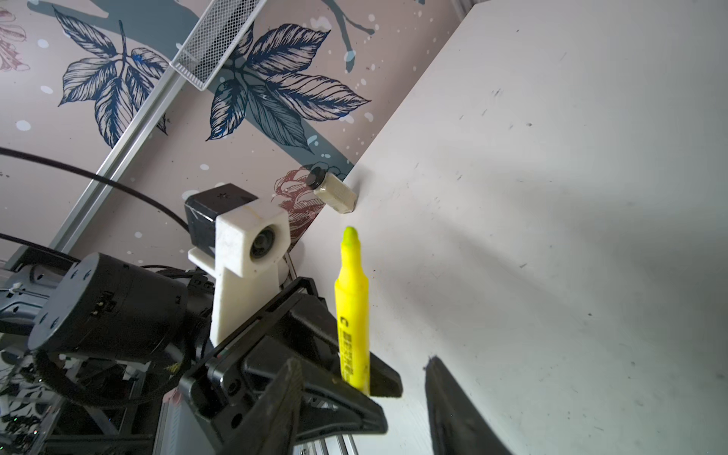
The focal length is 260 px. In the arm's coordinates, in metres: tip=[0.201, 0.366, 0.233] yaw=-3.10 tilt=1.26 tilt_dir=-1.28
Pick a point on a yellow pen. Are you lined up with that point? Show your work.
Yellow pen: pixel (352, 283)
Going straight down, the gripper lands at: (516, 417)
Error right in the picture ≈ 0.004 m
Error up in the picture ≈ 0.028 m
Picture right, in the arm's axes = (cos(yaw), sin(yaw)) = (cos(-3.10), sin(-3.10)) = (-0.999, -0.042)
Picture up, in the arm's axes = (-sin(yaw), cos(yaw)) = (0.042, -0.999)
Move = error right × picture right + error up × picture up = 0.004 × (-0.999, -0.042) + 0.028 × (0.042, -0.999) = (-0.003, -0.028) m
Target = tip + move = (0.201, 0.366) + (-0.003, -0.028) = (0.198, 0.338) m
Distance to move = √((-0.003)² + (-0.028)²) = 0.028 m
Lined up (within 0.02 m)? 0.028 ≥ 0.02, so no
